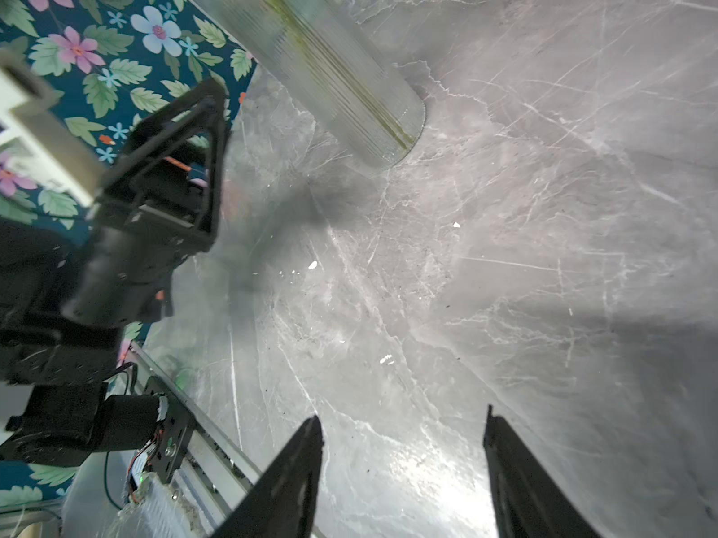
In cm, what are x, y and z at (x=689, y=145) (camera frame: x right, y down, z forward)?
(17.8, -6.2, 13.7)

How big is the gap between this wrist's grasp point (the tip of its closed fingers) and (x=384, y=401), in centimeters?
14.1

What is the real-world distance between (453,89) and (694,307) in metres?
0.245

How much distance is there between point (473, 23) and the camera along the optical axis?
0.283m

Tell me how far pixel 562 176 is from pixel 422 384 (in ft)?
0.532

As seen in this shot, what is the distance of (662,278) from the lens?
0.132m

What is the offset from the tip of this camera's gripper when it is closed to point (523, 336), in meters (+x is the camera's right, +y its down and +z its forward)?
(0.087, -0.009, 0.077)

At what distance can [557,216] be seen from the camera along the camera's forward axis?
6.95 inches

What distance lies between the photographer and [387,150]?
291mm

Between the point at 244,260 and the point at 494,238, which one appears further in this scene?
the point at 244,260

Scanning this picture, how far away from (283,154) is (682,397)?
0.519 metres

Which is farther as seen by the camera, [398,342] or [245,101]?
[245,101]

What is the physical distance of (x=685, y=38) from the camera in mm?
151

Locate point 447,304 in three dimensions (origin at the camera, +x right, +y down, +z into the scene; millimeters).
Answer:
(66, 24, 215)

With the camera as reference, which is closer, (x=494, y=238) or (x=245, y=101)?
(x=494, y=238)

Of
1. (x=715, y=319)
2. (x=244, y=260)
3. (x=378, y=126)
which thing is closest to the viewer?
(x=715, y=319)

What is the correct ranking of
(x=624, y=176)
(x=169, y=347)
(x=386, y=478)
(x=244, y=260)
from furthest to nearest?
(x=169, y=347) → (x=244, y=260) → (x=386, y=478) → (x=624, y=176)

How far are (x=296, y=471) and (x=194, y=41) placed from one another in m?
0.952

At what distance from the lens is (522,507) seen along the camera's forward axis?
0.063 m

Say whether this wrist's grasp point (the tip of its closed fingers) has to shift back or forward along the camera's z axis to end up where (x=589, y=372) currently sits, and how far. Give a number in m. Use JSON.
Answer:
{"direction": "forward", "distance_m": 0.049}

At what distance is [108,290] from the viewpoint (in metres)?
0.262

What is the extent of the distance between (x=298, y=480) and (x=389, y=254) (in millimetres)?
206

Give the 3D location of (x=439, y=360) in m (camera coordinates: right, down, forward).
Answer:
(0.058, 0.060, 0.206)

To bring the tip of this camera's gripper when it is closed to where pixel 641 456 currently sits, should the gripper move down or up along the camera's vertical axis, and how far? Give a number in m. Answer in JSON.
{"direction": "down", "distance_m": 0.032}

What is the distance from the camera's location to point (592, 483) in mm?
132

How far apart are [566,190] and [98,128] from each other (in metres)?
0.841

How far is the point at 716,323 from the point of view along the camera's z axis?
0.376 ft
